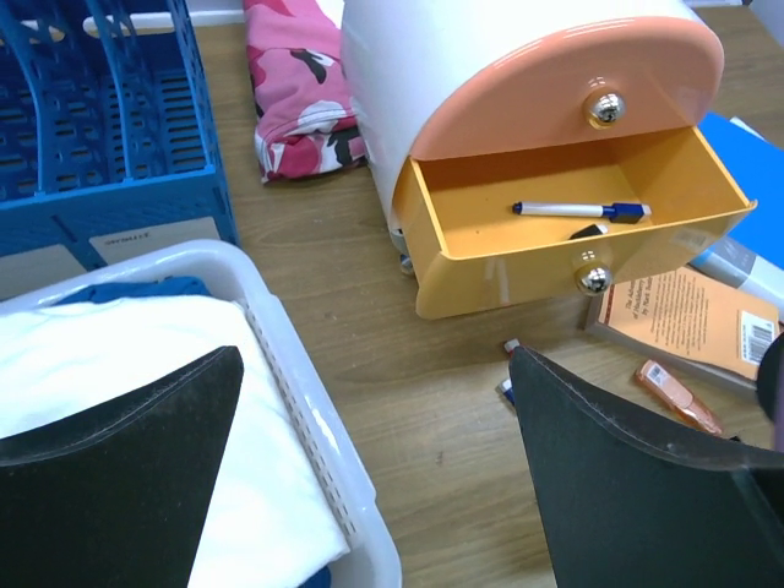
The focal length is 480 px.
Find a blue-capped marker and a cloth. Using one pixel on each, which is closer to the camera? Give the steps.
Blue-capped marker: pixel (627, 213), depth ≈ 37.5 cm
Cloth: pixel (71, 355), depth ≈ 26.4 cm
Depths: 26.4 < 37.5
Closer: cloth
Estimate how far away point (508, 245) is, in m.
0.361
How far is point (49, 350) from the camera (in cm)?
26.2
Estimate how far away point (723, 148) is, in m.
0.579
